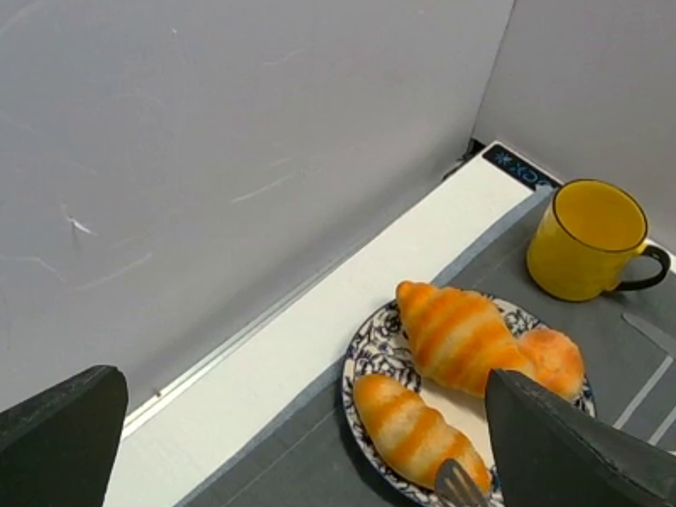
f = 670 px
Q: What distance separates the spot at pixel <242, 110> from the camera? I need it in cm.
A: 44.6 centimeters
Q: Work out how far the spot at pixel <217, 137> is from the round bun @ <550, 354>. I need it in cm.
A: 31.8 centimeters
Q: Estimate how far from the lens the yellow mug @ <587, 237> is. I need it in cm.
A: 61.5 centimeters
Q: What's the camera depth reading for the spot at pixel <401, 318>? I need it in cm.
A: 57.0 centimeters
